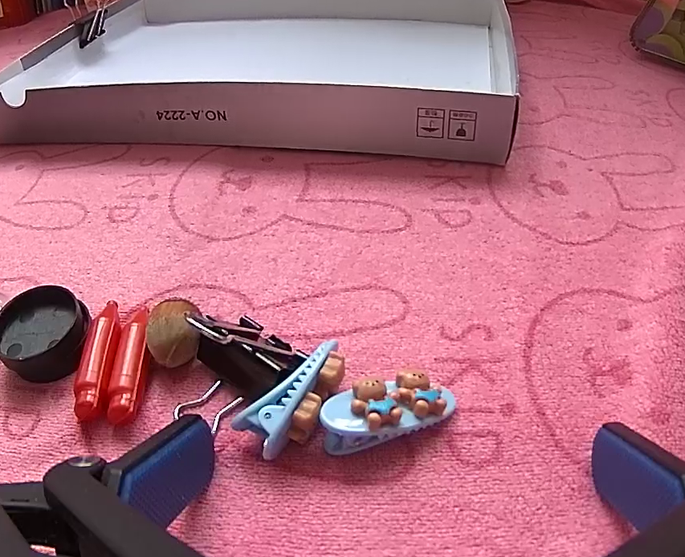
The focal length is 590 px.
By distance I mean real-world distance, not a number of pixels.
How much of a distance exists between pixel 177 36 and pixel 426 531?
0.416m

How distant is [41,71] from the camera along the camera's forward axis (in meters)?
0.351

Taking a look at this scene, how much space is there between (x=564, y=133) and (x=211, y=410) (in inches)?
9.06

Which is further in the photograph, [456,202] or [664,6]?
[664,6]

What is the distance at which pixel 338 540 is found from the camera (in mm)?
139

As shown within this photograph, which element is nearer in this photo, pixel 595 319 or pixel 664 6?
pixel 595 319

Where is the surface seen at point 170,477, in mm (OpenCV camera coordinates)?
(-36, 40, 115)

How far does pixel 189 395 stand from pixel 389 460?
0.064 meters

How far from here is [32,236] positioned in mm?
240

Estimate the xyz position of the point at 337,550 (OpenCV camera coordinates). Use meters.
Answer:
(-0.002, 0.066, 0.137)

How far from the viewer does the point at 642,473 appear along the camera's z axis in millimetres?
105

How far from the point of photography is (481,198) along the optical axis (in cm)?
24.9

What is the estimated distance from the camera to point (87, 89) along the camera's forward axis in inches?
10.90

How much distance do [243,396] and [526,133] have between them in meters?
0.206

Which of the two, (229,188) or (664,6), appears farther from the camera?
(664,6)

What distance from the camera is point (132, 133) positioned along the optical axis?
0.952 ft

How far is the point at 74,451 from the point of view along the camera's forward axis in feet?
0.522

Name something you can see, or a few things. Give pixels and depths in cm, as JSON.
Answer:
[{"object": "blue barrette", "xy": [385, 407], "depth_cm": 15.2}, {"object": "white tray", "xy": [255, 116], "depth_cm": 27.3}, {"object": "black binder clip", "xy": [239, 349], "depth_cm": 16.6}, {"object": "blue clip", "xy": [291, 399], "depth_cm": 15.2}]
